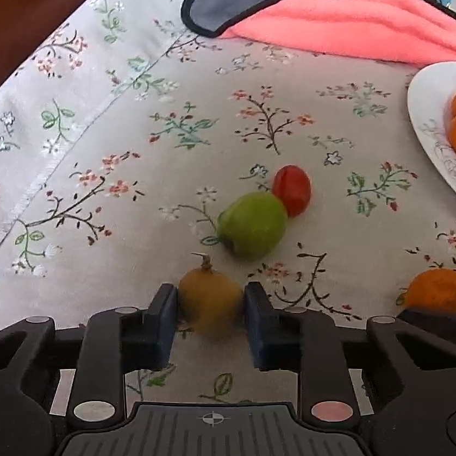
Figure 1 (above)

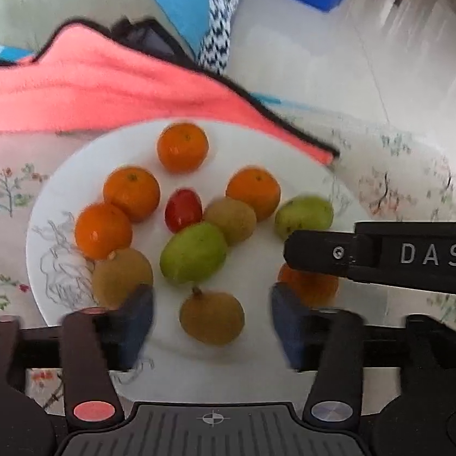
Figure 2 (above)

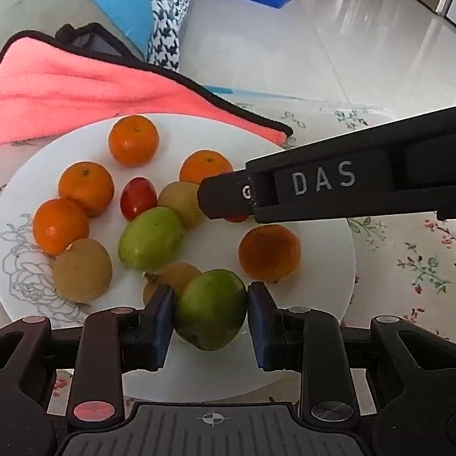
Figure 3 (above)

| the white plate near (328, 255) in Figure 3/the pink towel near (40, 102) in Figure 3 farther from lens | pink towel |
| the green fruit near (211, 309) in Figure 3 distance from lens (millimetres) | 136 |
